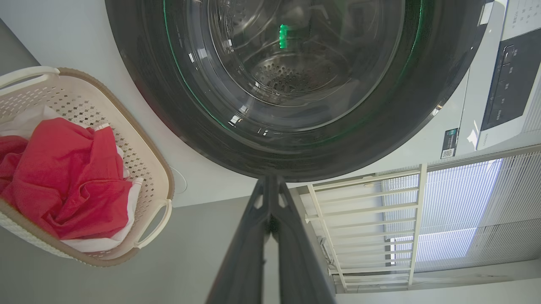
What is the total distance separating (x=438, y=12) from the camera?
9.67 inches

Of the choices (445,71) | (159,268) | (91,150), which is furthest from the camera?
(159,268)

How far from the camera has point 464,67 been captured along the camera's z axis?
25.3 cm

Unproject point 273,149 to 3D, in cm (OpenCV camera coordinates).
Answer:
(0.6, 0.7, 38.1)

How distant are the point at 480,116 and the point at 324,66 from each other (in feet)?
0.915

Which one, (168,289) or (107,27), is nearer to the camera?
(107,27)

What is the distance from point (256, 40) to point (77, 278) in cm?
54.0

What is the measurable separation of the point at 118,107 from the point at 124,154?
0.346ft

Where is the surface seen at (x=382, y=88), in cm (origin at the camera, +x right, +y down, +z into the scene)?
(17.1, -8.6, 31.0)

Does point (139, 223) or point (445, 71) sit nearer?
point (445, 71)

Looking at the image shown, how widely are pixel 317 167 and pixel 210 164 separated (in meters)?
0.235

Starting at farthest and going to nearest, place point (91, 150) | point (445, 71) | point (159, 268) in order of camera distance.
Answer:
point (159, 268), point (91, 150), point (445, 71)

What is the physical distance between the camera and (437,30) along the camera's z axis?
0.253m

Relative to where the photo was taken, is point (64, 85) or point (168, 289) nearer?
point (64, 85)

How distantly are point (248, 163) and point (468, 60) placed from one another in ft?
1.171

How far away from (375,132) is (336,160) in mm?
80

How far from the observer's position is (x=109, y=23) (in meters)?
0.287

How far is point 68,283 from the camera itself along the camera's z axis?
345mm

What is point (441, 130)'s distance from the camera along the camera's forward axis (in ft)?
1.176

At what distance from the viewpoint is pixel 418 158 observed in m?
0.398

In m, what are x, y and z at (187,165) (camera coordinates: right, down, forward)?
(-0.188, 0.046, 0.475)

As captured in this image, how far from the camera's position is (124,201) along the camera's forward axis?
0.361m

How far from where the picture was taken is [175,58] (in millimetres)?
304
